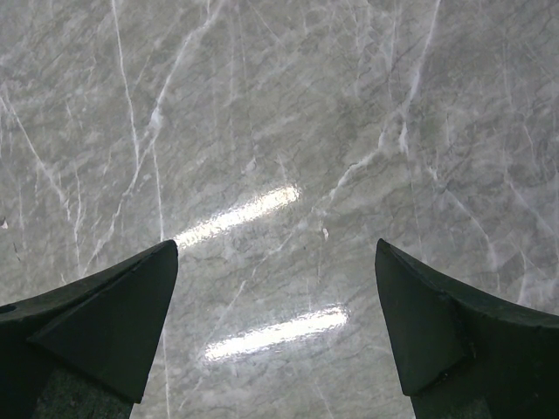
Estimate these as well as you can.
Q: Identify the one closer to the camera: the spot at (280, 15) or the spot at (120, 42).
A: The spot at (280, 15).
Q: For the spot at (168, 229) and the spot at (409, 148), which is farther from the camera?
A: The spot at (168, 229).
Q: Tell me which of the spot at (134, 340) and the spot at (46, 92) is more distant from the lens.
A: The spot at (46, 92).
Q: please estimate depth for the spot at (379, 173)
Round it.
A: 10 inches.
